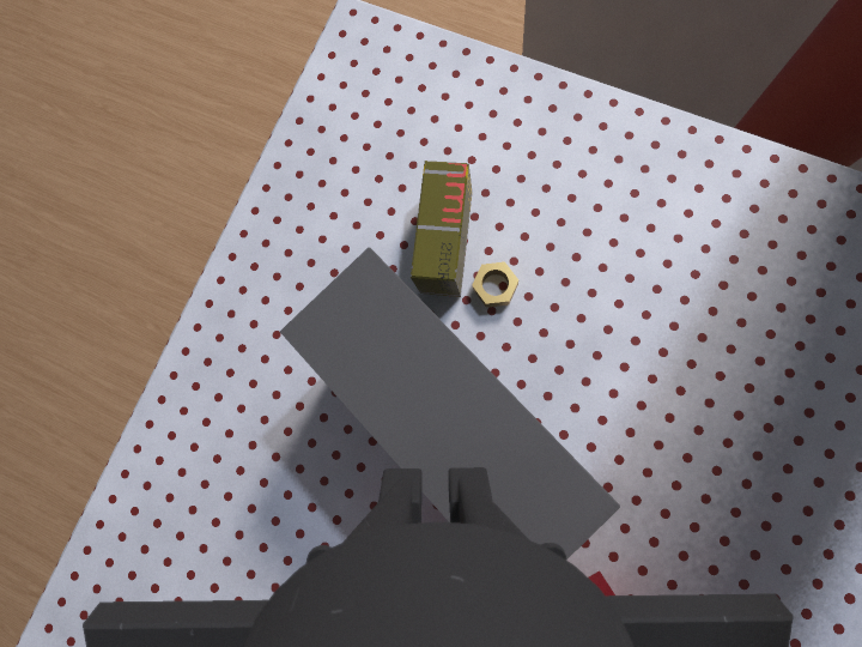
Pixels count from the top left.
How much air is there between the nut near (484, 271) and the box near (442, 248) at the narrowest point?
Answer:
Around 0.5 centimetres
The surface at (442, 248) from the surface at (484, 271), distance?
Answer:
Around 3.2 centimetres
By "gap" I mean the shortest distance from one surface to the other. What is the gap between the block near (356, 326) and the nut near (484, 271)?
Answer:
Around 2.4 centimetres
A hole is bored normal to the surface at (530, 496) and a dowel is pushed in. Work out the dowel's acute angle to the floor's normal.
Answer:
Around 0 deg
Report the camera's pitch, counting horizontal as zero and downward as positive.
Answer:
Around 79 deg
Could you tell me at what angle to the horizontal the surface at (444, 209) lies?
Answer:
Around 0 deg
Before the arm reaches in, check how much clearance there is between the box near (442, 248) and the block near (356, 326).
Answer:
Around 0.6 centimetres
